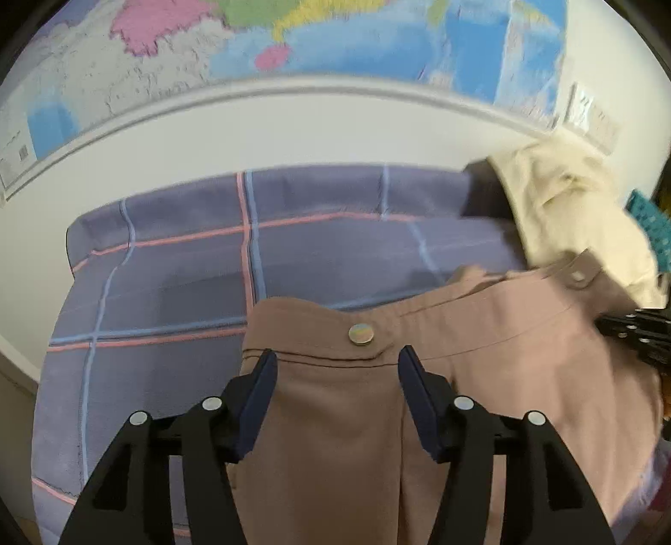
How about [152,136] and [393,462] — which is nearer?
[393,462]

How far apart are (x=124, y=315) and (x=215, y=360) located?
0.449 ft

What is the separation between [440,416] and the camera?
6.8 cm

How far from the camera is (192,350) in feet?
0.659

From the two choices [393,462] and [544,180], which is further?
[544,180]

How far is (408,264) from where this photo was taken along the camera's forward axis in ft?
0.950

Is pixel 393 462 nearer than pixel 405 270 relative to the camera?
Yes

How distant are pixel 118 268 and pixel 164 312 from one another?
125mm

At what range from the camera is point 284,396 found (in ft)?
0.460

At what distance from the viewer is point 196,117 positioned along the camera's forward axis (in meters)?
0.216

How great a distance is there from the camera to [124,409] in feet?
0.498

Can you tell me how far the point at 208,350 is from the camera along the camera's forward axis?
20.2cm

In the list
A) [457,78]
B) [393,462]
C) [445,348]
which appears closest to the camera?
[393,462]

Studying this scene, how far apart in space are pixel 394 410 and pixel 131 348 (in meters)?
0.241

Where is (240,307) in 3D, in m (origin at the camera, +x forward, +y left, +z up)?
(0.236, 0.089, -0.033)

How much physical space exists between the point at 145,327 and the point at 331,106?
0.985ft

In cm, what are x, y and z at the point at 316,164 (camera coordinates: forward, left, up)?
(29.3, 2.2, 12.8)

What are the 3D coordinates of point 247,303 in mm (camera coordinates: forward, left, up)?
(240, 83, -28)

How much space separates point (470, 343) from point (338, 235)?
19.3cm

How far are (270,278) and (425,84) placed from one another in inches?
11.08

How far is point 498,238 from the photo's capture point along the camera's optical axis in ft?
1.080

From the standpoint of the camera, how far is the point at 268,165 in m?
0.282

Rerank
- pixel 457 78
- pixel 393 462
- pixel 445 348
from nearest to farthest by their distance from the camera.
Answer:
pixel 393 462, pixel 445 348, pixel 457 78
